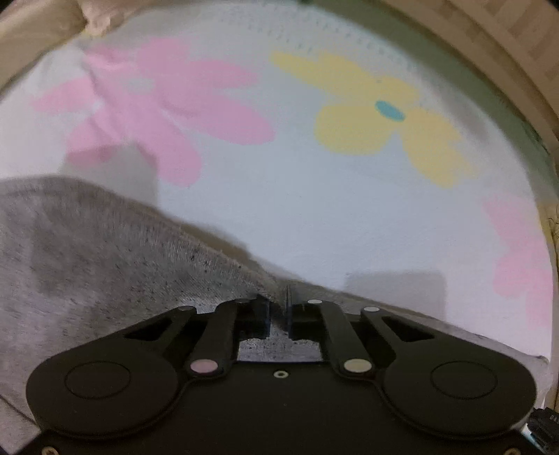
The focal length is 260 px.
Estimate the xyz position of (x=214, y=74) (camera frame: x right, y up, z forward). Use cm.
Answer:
(-8.1, 18.2, 26.0)

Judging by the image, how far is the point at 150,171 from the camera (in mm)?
195

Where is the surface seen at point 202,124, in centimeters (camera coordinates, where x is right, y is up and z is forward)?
(-7.7, 10.1, 22.7)

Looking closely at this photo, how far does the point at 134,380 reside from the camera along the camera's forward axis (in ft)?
0.16

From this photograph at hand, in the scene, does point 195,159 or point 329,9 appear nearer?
point 195,159

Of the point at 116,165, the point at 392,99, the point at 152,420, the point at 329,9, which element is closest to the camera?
the point at 152,420

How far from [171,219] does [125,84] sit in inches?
7.32

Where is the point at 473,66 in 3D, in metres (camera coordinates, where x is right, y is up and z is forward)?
(0.702, 0.599, 0.614)

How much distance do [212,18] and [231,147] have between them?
0.994 ft

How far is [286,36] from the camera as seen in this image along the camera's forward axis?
0.34 meters

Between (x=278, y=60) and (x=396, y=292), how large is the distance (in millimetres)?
321

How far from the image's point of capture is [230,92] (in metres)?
0.25

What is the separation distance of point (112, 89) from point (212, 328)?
0.29m

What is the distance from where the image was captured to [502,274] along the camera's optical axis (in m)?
0.28

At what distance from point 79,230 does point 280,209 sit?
0.534 feet

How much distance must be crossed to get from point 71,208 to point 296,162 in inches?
7.96

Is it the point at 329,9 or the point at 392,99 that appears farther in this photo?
the point at 329,9

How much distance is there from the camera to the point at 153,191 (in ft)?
0.62

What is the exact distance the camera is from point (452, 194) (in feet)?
0.99

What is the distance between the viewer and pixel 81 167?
17.6 centimetres

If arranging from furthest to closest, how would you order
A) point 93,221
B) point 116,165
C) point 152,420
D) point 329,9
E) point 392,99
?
point 329,9 > point 392,99 > point 116,165 > point 93,221 > point 152,420

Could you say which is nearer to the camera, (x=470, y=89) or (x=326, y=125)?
(x=326, y=125)

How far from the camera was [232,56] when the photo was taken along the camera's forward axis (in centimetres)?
28.3
